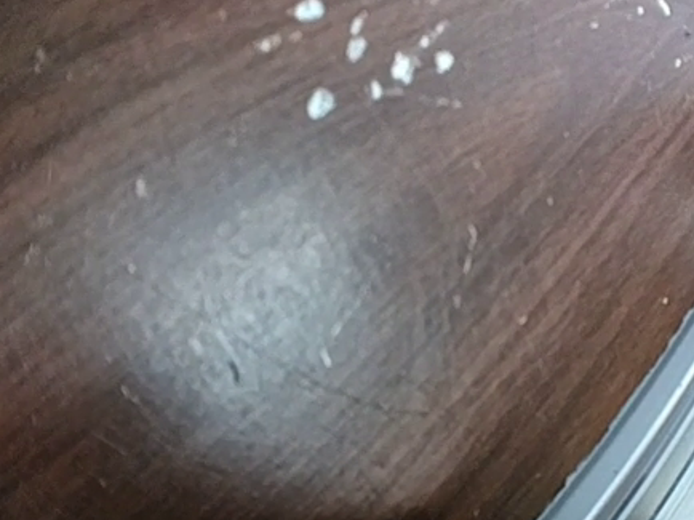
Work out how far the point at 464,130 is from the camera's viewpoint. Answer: 8.4 cm
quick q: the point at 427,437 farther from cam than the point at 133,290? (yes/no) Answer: Yes
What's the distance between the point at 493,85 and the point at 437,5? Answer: 1.7 cm
